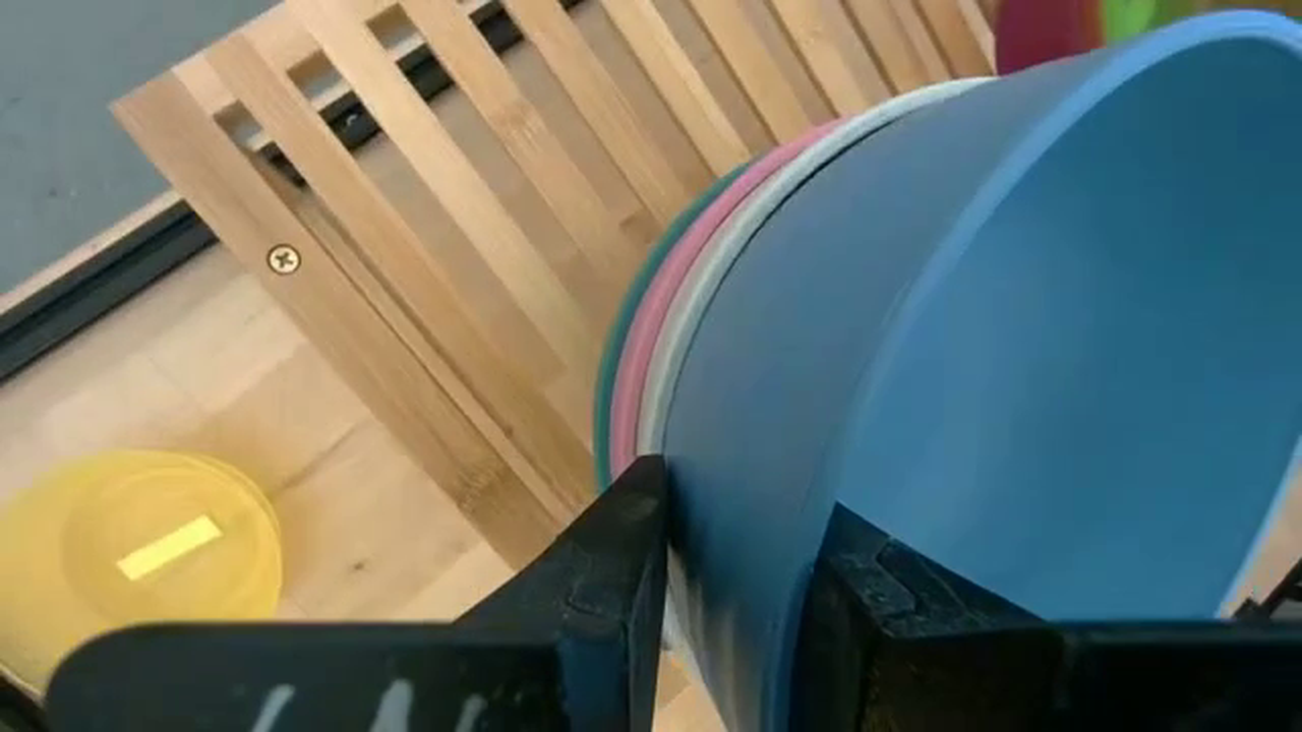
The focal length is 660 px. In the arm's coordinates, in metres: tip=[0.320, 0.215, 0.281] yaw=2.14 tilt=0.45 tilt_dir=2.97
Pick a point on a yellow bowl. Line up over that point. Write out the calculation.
Yellow bowl: pixel (143, 529)
Spot straight below the gripper: (580, 422)
Error right in the picture ≈ -0.190 m
Error up in the picture ≈ -0.065 m
Picture right, in the arm's axes = (cos(yaw), sin(yaw)) = (cos(2.14), sin(2.14)) = (-0.539, 0.842)
Picture up, in the arm's axes = (-sin(yaw), cos(yaw)) = (-0.842, -0.539)
Move = error right · picture right + error up · picture up = -0.190 · (-0.539, 0.842) + (-0.065) · (-0.842, -0.539) = (0.157, -0.125) m
Goal = tip + move = (0.320, 0.215) + (0.157, -0.125) = (0.477, 0.090) m
Length of the move = √(0.157² + (-0.125)²) = 0.201 m
Lined up to begin with (within 0.02 m)? 0.201 ≥ 0.02, so no
